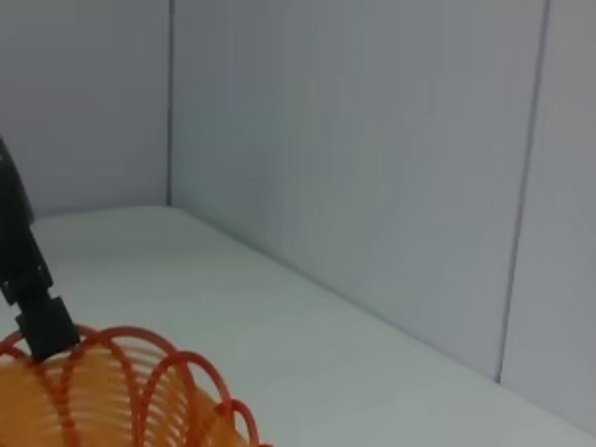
Camera distance of the surface at <481, 138>?
(a) 30.2 cm
(b) 63.3 cm
-> b
Is the surface at <569, 296> at less than 45 cm from the camera?
(a) No
(b) Yes
-> a
depth from camera for the surface at <579, 232>
(a) 58.2 cm
(b) 107.9 cm
-> a
Measure how far the surface at <208, 130> and the surface at <569, 296> are from each other.
(a) 37.0 cm
(b) 10.0 cm
(c) 71.4 cm
(d) 19.2 cm
-> a
distance from camera to the surface at <301, 418>?
(a) 39.9 cm
(b) 88.2 cm
(c) 59.3 cm
-> c
What distance separates the surface at <208, 130> from the camera?
(a) 167.4 cm
(b) 47.3 cm
(c) 89.0 cm
(d) 314.9 cm
-> c
Under 30 cm from the camera, the surface at <274, 402>?
(a) No
(b) Yes
-> a
